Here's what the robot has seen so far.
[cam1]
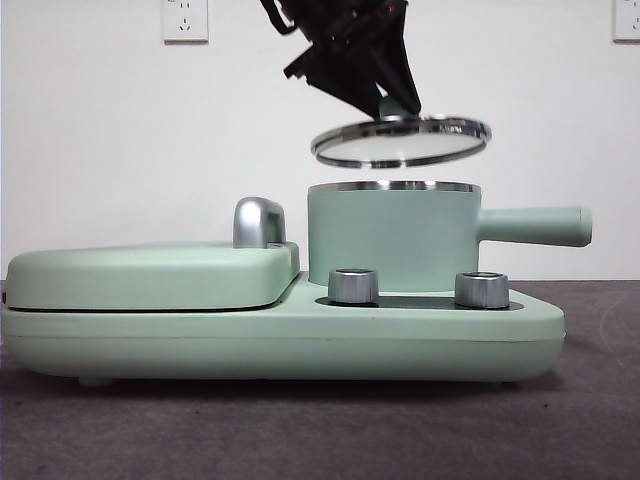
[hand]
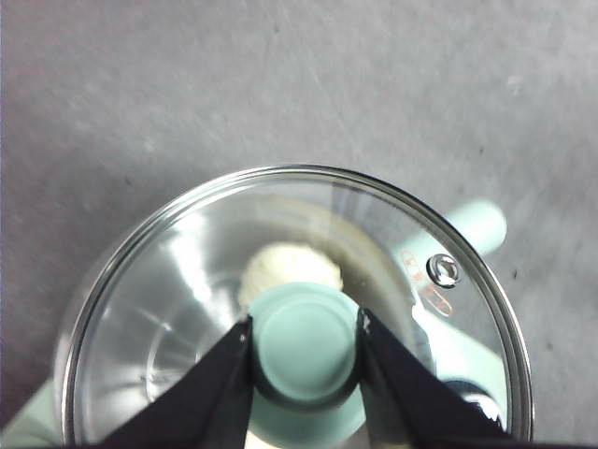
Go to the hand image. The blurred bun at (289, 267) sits 192mm from the camera.
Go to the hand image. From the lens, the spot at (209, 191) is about 170mm away.
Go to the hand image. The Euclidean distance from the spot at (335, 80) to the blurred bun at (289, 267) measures 288mm.
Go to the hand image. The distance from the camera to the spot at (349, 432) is 108mm.
